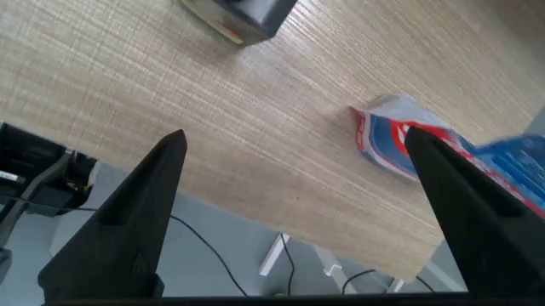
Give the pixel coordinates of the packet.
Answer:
(400, 139)

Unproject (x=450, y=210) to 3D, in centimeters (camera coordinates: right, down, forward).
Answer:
(6.0, 2.0, 9.3)

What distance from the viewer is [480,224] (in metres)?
0.079

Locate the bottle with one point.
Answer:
[238, 17]

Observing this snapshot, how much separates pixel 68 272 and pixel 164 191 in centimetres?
4.0

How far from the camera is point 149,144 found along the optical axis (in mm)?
210

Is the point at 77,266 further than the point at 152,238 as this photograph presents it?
No

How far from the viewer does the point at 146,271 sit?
85 mm

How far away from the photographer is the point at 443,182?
3.76 inches

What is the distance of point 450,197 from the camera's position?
0.302 ft

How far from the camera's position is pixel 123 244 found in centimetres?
7.2

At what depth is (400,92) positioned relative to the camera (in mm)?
253

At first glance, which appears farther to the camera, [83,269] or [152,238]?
[152,238]

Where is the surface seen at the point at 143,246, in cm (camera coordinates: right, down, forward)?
(-3.8, 2.9, 8.3)

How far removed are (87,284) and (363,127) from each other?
0.223 metres

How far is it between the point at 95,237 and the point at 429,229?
0.343 meters

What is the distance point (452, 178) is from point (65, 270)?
0.359 feet

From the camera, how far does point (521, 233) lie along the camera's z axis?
7.0 cm
